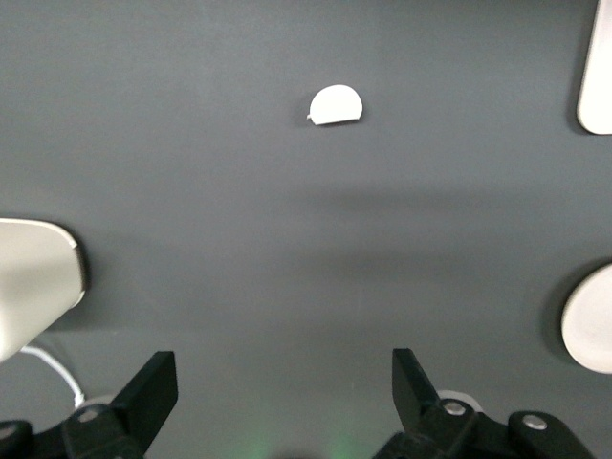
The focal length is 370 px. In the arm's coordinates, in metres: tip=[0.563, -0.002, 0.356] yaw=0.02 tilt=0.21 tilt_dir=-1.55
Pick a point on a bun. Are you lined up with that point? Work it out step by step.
Bun: pixel (336, 104)
Where the gripper would land: (300, 202)
Gap right in the image ~ 0.047 m
Gap up in the image ~ 0.126 m
Image right, in the arm's axes = (cos(yaw), sin(yaw)) = (cos(0.02), sin(0.02)) = (1.000, 0.020)
Image up, in the arm's axes = (-sin(yaw), cos(yaw)) = (-0.020, 1.000)
Move = gap right * image right + gap up * image up = 0.047 * (1.000, 0.020) + 0.126 * (-0.020, 1.000) = (0.044, 0.127) m
Goal = tip + move = (0.563, -0.002) + (0.044, 0.127) = (0.607, 0.125) m
Length of the move = sqrt(0.044**2 + 0.127**2) = 0.134 m
Lined up (within 0.02 m)? 0.134 >= 0.02, so no
